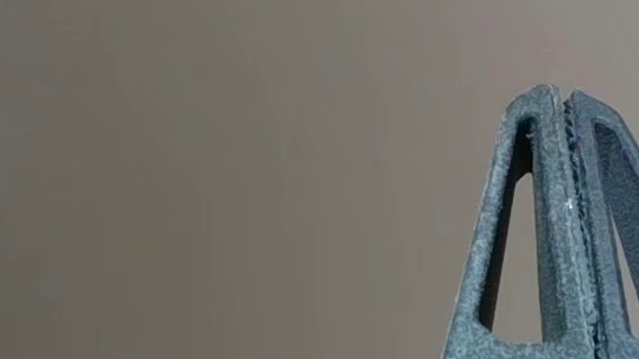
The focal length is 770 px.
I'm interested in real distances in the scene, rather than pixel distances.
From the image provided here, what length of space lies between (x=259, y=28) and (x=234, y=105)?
0.042 m

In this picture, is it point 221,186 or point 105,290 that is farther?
point 105,290

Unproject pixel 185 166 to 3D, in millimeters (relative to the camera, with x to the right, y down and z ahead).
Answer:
(-58, -6, 371)

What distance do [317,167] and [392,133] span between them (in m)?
0.040

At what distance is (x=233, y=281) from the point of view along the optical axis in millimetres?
428

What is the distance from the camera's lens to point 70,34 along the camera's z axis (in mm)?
323

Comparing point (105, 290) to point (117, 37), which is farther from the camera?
point (105, 290)

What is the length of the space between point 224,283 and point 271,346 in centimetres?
6.3

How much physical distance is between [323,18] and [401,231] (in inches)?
5.10

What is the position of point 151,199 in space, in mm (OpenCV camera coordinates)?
(-76, 9, 387)

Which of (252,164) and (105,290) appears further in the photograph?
(105,290)

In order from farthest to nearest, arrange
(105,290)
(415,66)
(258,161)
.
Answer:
(105,290)
(258,161)
(415,66)

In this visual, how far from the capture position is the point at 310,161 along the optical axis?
36.3 centimetres

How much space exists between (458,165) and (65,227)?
192 millimetres

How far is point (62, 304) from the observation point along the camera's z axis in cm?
44.8

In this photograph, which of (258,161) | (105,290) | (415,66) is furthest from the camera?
(105,290)

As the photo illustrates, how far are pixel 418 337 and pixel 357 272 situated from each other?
0.069 metres

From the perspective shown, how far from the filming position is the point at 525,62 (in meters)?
0.313

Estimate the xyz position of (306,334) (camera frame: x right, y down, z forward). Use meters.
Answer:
(-0.005, 0.089, 0.458)

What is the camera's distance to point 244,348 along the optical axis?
0.472 meters

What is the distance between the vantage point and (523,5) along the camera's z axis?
0.294 meters

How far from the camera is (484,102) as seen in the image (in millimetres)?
329

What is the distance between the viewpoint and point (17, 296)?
444mm
